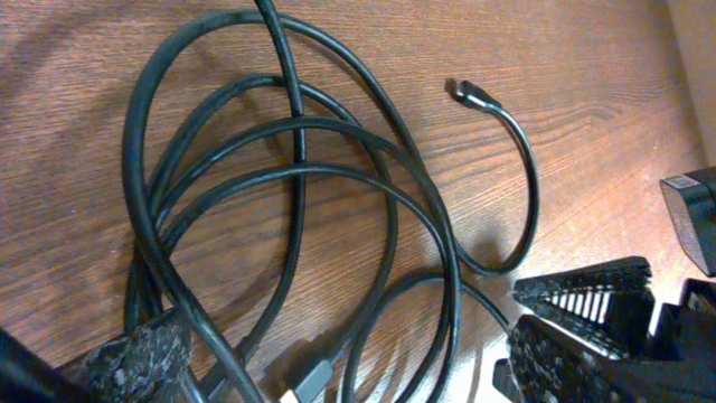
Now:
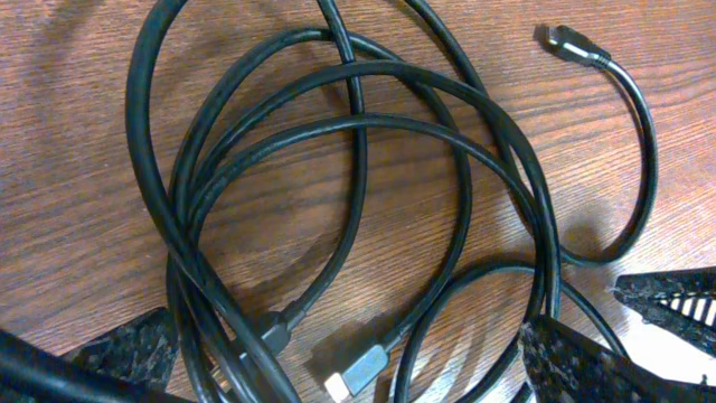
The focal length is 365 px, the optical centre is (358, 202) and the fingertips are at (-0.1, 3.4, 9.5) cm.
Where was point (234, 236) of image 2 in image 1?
[200, 271]
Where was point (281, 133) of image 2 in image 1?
[238, 178]
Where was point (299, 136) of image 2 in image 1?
[253, 180]
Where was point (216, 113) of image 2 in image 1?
[181, 154]
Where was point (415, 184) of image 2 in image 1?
[355, 215]
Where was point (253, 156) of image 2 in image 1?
[218, 198]
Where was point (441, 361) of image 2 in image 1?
[383, 366]
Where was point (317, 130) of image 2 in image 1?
[269, 175]
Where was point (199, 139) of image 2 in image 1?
[166, 179]
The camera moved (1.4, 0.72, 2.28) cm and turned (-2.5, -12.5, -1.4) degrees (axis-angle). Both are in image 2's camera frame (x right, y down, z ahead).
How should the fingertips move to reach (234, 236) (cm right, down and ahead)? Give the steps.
In image 1: (200, 271)
Lens distortion: small
Corrected for the turn = (200, 271) rotated by (2.5, 12.5, 1.4) degrees = (287, 248)
Parallax in x = 287 - 234 = 53 px
Pixels from centre = 287 - 358 = -71 px
Depth = (focal length · move right - pixels from centre · move ahead) / parallax = (365 · 1.4 - (-71) · 2.28) / 53 = (511 - (-161.88)) / 53 = 672.88 / 53 = 12.7 cm
Right of the camera = (x - centre x) · depth / focal length = (234 - 358) · 12.7 / 365 = -4.3 cm
Down from the camera = (y - centre y) · depth / focal length = (236 - 202) · 12.7 / 365 = 1.2 cm
From the fingertips = (right, down, depth) - fingertips = (-4.3, 1.2, 12.7) - (-0.1, 3.4, 9.5) = (-4.2, -2.2, 3.2) cm
Between the fingers? no
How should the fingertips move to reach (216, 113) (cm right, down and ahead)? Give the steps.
In image 1: (181, 154)
Lens distortion: small
Corrected for the turn = (181, 154) rotated by (2.5, 12.5, 1.4) degrees = (272, 139)
Parallax in x = 272 - 216 = 56 px
Pixels from centre = 272 - 358 = -86 px
Depth = (focal length · move right - pixels from centre · move ahead) / parallax = (365 · 1.4 - (-86) · 2.28) / 56 = (511 - (-196.08)) / 56 = 707.08 / 56 = 12.6 cm
Right of the camera = (x - centre x) · depth / focal length = (216 - 358) · 12.6 / 365 = -4.9 cm
Down from the camera = (y - centre y) · depth / focal length = (113 - 202) · 12.6 / 365 = -3.1 cm
From the fingertips = (right, down, depth) - fingertips = (-4.9, -3.1, 12.6) - (-0.1, 3.4, 9.5) = (-4.8, -6.5, 3.1) cm
Between the fingers? no
